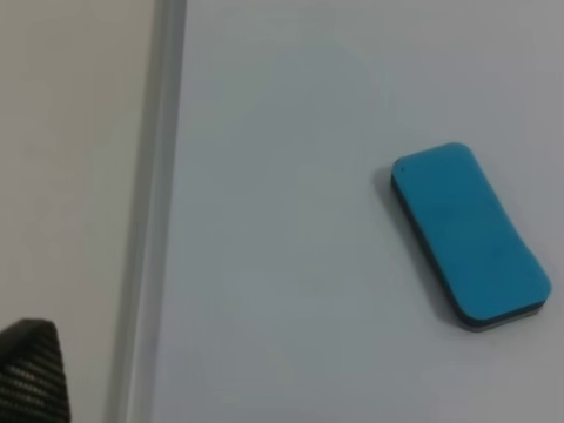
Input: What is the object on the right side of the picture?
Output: A blue and black eraser
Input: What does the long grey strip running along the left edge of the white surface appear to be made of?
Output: The strip appears to be made of metal.
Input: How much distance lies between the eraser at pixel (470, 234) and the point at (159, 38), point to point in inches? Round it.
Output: Approximately 10 inches.
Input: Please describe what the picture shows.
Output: The picture shows a blue eraser with a black base on a smooth white board with a grey frame, beside a beige surface, with a dark gripper part visible at the lower left.
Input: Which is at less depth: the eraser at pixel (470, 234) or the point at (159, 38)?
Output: The eraser at pixel (470, 234).
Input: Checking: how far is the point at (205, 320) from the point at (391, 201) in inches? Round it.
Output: Approximately 5 inches.
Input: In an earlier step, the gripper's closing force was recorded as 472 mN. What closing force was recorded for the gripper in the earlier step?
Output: The recorded closing force was 472 mN.
